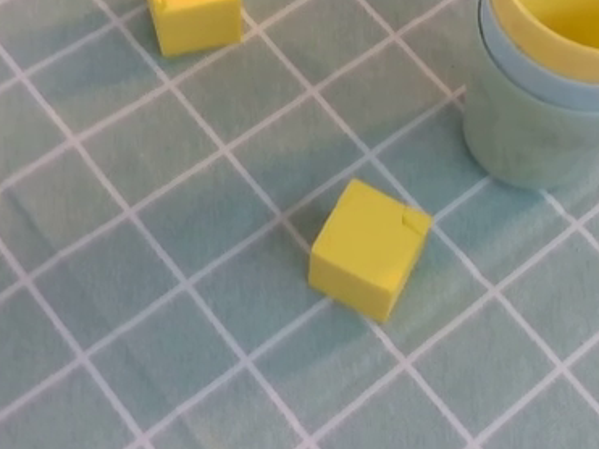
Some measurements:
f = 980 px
Q: If I'm looking through this camera, how far away is the green cup seen at <540, 128>? No need to be exact. Spell it out.
A: Three hundred fifty-six millimetres.
Q: If I'm looking through this camera, how far away is the spot at pixel <83, 257>? No need to be exact. Spell it out.
A: Four hundred three millimetres.
Q: If I'm looking through this camera, how far away is the spot at pixel <397, 199>? No need to be exact. Spell it out.
A: Four hundred fourteen millimetres.
Q: If I'm looking through this camera, how far away is the spot at pixel <139, 422>? No need to be exact. Spell it out.
A: Three hundred seventy-six millimetres.
Q: If I'm looking through this camera, how far away is the spot at pixel <247, 430>? No need to be exact. Spell it out.
A: Three hundred seventy-five millimetres.
Q: If I'm looking through this camera, how far away is the spot at pixel <231, 246>? No need to be exact. Spell it out.
A: Four hundred five millimetres.
Q: Depth estimate for the spot at pixel <335, 446>, please. No need to be exact. Spell it out.
A: Three hundred seventy-three millimetres.
